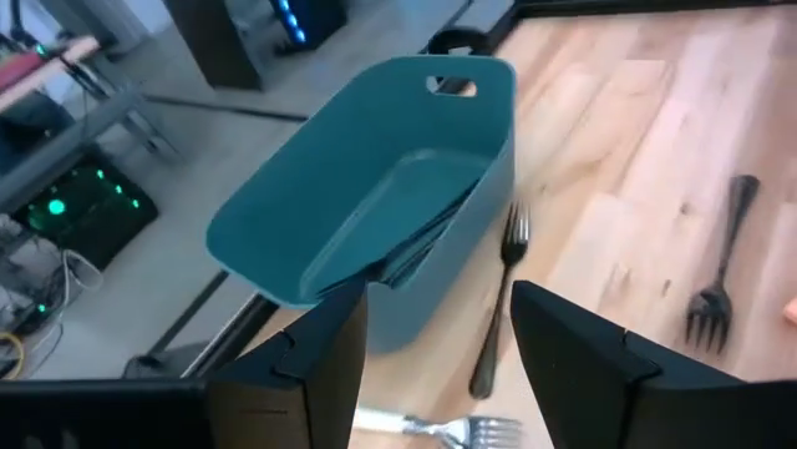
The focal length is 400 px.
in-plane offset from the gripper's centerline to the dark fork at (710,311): right: 0.20m and down: 0.09m
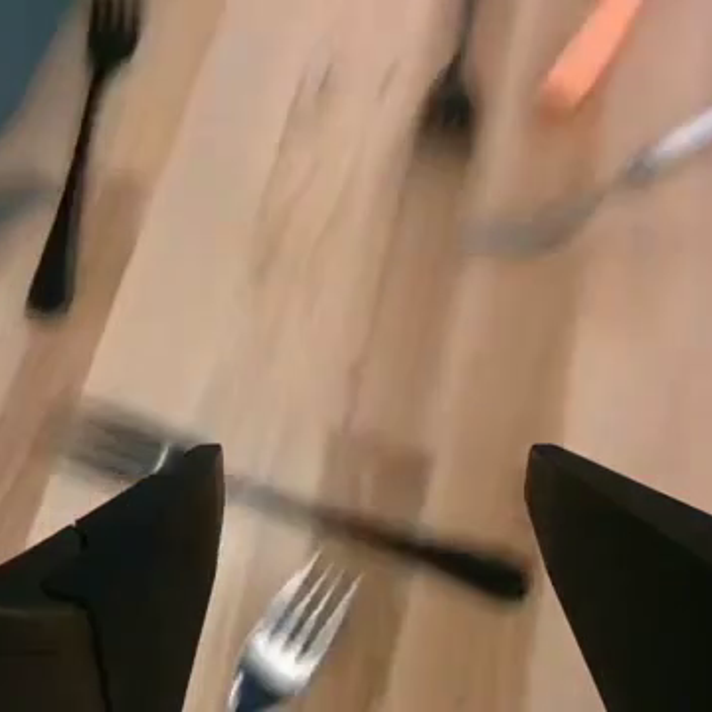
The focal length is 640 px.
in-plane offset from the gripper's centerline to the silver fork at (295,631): left: 0.02m and down: 0.10m
